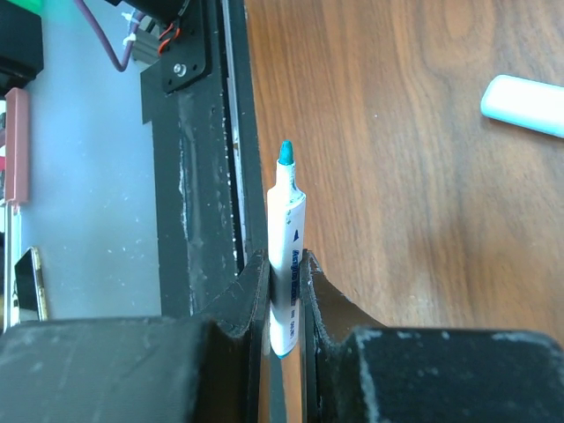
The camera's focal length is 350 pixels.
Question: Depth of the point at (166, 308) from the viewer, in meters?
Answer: 0.367

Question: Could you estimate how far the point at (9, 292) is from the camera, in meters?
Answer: 0.601

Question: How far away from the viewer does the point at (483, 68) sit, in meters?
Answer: 0.213

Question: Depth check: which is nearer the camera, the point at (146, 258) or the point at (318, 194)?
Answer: point at (318, 194)

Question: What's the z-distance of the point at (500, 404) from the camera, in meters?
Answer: 0.029

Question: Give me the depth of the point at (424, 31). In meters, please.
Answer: 0.235

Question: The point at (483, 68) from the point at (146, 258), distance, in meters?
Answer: 0.361

